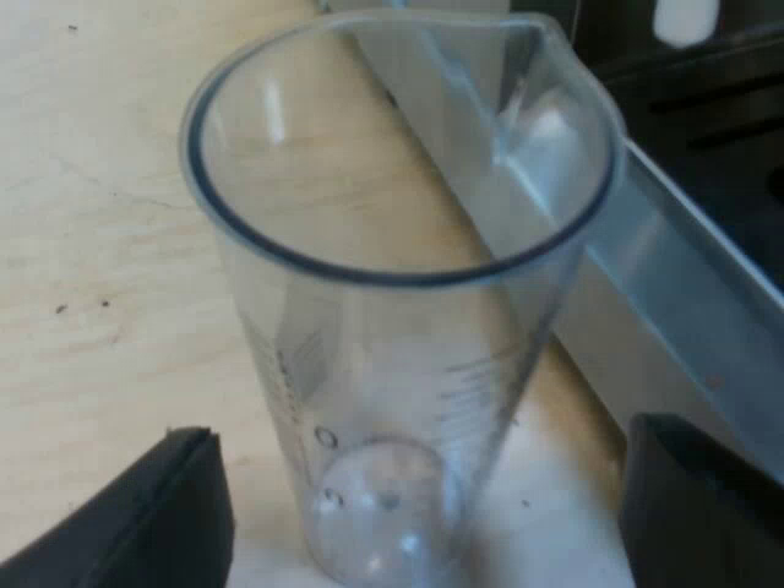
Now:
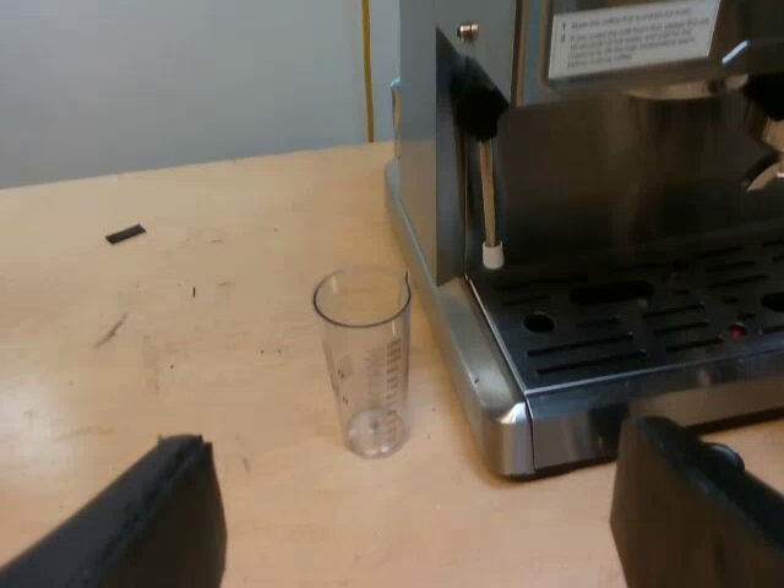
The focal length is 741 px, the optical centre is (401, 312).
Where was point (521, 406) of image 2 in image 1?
out of view
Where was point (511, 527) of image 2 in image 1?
out of view
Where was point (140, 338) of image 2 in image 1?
out of view
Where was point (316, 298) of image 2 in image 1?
[201, 144]
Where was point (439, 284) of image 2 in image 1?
[501, 110]
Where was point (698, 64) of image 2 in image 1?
out of view
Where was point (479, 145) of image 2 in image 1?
out of view
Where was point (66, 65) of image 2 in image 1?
out of view
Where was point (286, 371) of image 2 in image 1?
[127, 356]
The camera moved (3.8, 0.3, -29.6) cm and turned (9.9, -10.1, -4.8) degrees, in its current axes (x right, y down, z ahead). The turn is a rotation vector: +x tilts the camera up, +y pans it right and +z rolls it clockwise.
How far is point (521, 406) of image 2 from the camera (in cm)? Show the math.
In image 1: out of view, so can't triangulate
Depth ≈ 40.1 cm
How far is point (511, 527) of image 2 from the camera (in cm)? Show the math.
In image 1: out of view, so can't triangulate
Depth ≈ 40.7 cm
